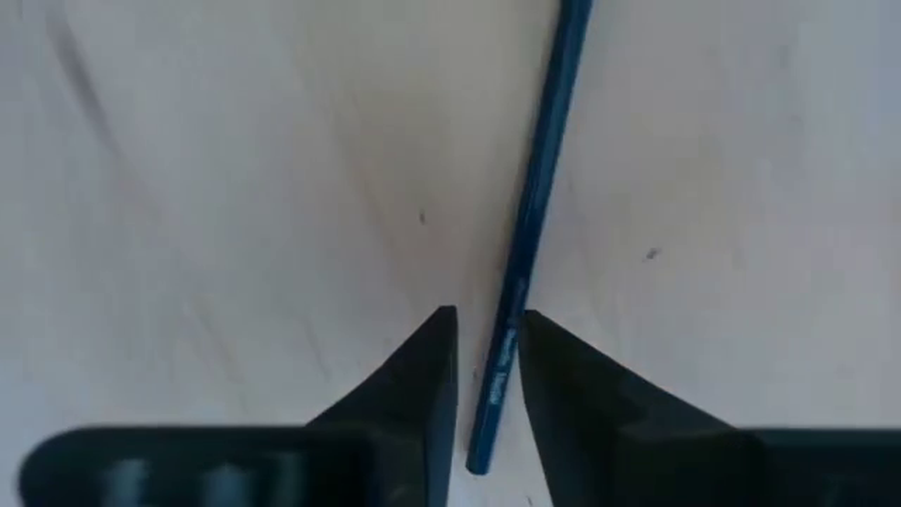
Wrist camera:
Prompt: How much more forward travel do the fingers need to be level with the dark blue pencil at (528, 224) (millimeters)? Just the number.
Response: 16

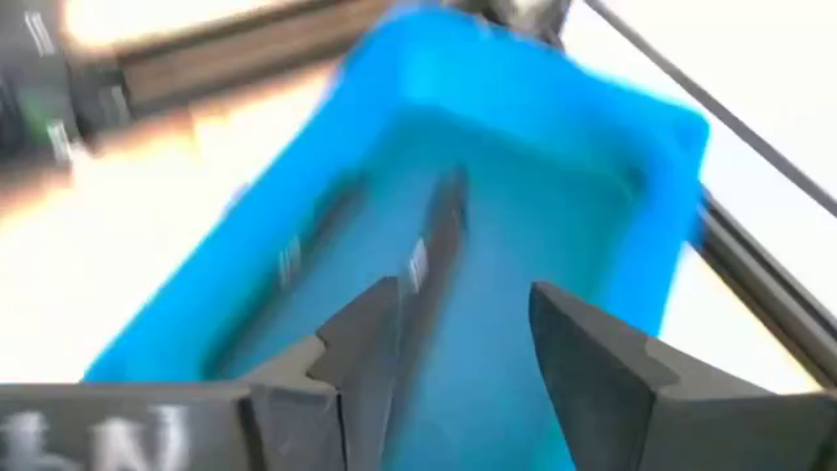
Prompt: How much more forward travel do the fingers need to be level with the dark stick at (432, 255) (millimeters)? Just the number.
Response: 123

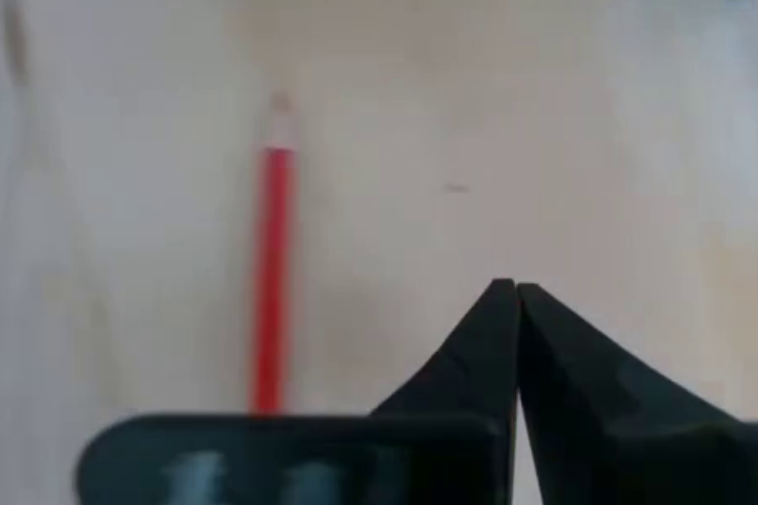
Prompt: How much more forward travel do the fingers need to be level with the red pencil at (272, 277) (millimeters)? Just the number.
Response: 34

